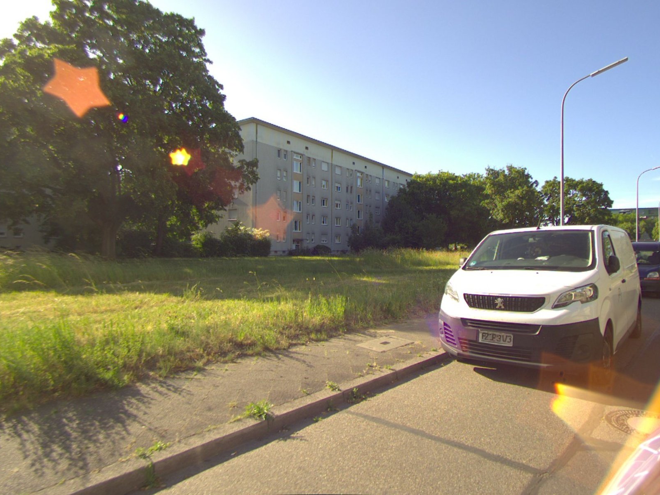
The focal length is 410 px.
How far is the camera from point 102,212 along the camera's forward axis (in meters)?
25.7

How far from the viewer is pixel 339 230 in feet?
214

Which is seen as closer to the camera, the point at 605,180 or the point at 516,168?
the point at 516,168

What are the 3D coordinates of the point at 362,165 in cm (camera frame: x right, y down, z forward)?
(558, -1373, 7087)

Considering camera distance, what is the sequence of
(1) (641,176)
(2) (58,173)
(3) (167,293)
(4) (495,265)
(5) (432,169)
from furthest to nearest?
(5) (432,169)
(1) (641,176)
(2) (58,173)
(3) (167,293)
(4) (495,265)

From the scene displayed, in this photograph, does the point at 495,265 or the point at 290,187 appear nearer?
the point at 495,265

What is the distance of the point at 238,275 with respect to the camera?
15113mm

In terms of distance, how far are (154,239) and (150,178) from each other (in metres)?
20.0

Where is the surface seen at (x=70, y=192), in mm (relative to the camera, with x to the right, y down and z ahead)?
(-12355, -2504, 19289)

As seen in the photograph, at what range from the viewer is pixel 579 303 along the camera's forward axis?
4428 mm

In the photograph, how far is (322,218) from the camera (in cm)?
6176

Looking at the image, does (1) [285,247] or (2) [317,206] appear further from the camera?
(2) [317,206]

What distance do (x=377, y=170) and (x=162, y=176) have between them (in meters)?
58.3

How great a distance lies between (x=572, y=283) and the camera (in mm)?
4548

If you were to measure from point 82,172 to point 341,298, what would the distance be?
54.1ft

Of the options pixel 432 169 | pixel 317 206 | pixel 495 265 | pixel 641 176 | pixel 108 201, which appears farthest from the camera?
pixel 432 169

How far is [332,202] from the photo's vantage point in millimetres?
63464

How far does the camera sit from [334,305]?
740 centimetres

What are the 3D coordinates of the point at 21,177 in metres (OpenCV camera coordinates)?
(-13.19, -2.87, 17.25)

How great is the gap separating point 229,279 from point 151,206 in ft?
30.4

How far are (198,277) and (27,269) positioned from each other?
15.6 feet

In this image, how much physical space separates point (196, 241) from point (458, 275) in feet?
130

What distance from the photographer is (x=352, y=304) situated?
8.34m
